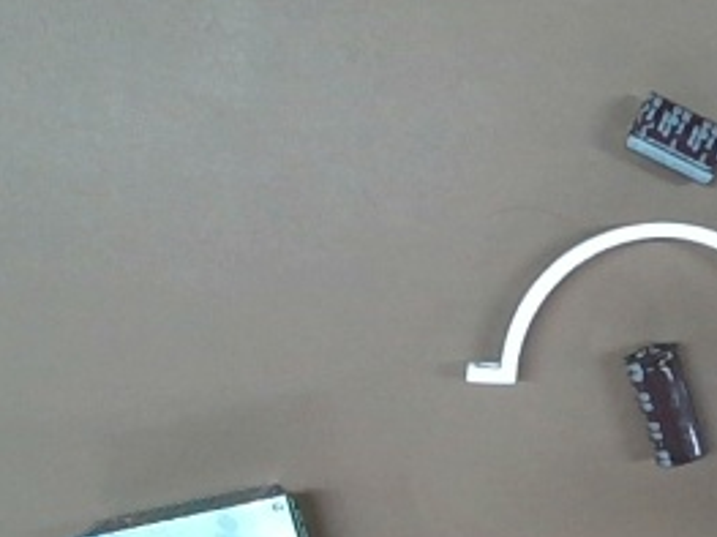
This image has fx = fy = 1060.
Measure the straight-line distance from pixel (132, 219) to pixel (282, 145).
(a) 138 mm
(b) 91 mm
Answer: b
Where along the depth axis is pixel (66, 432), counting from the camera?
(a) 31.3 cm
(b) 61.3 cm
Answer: b
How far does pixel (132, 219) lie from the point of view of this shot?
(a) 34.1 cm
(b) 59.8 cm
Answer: b
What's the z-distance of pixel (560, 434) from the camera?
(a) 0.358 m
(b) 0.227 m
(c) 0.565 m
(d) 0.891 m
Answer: c
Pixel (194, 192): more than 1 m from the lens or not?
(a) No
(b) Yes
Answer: a
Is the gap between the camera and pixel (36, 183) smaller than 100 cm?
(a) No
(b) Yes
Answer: b
